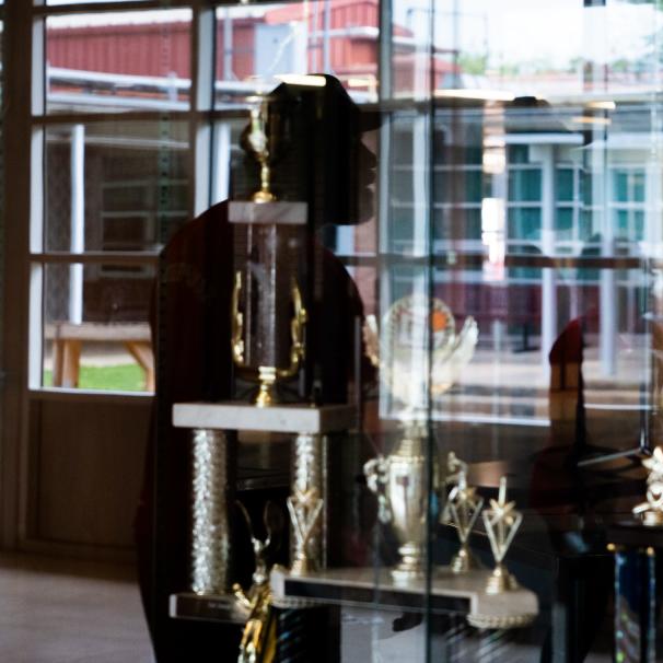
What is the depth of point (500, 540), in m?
2.902
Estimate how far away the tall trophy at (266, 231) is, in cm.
307.7
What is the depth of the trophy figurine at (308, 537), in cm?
300.2
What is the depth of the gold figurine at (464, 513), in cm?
290.5
